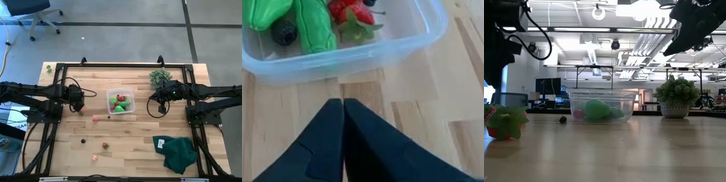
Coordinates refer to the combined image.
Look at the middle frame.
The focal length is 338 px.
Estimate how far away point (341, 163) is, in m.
0.068
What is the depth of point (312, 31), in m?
0.303
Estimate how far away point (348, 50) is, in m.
0.255
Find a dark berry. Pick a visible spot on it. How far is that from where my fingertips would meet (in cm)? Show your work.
Where the fingertips would meet: at (345, 113), depth ≈ 10.9 cm
Dark berry: at (285, 31), depth ≈ 31.4 cm
Ahead = object depth − fingertip depth = 31.4 − 10.9 = 20.5 cm
Right of the fingertips ≈ -3.7 cm
Down from the fingertips ≈ -4.1 cm
Distance = √(ahead² + right² + down²) = √(20.5² + (-3.7)² + (-4.1)²) = 21.2 cm
